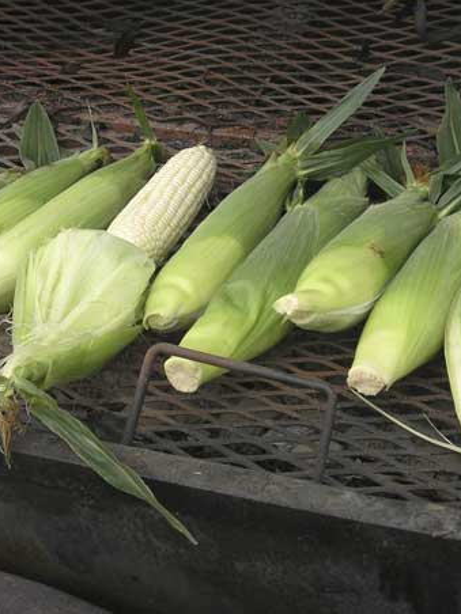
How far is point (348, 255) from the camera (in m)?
1.990
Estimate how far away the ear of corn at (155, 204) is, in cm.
228.9
